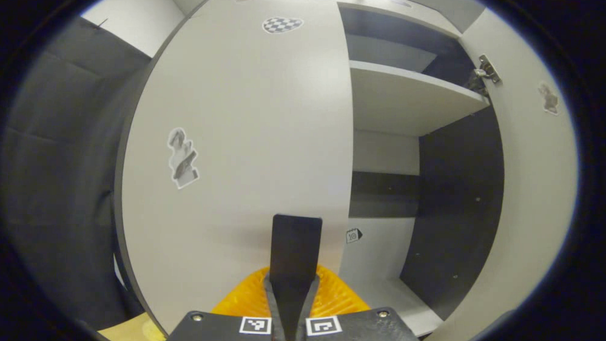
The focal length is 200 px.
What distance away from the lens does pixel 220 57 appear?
16.6 centimetres

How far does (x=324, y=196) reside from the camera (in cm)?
15.2

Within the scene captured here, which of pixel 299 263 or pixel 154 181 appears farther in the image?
pixel 154 181

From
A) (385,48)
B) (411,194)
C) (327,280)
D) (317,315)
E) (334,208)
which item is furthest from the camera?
(411,194)

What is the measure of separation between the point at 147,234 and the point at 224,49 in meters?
0.26

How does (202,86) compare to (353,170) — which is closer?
(202,86)

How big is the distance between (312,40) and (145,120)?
0.22m

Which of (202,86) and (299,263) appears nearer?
(299,263)

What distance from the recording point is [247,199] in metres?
0.15

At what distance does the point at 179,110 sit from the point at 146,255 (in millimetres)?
194

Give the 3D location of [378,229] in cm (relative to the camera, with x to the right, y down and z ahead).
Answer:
(18.6, 16.0, 42.8)

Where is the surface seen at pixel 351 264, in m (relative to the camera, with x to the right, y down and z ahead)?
(0.127, 0.266, 0.426)

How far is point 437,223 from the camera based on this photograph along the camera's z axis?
0.34 metres

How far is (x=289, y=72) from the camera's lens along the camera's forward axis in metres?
0.16

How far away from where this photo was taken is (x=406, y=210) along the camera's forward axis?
42.8 centimetres

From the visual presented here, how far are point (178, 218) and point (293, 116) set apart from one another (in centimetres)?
15.4

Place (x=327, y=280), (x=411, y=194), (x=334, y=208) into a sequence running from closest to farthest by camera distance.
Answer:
(x=327, y=280)
(x=334, y=208)
(x=411, y=194)

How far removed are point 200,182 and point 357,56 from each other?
45.2cm

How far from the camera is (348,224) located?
42.9 cm

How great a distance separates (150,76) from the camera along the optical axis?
0.17 m

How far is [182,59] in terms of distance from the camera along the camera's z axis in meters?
0.17

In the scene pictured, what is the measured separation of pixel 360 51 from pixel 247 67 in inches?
13.32

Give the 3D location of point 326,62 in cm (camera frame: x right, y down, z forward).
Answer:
(2.5, -11.9, 16.1)
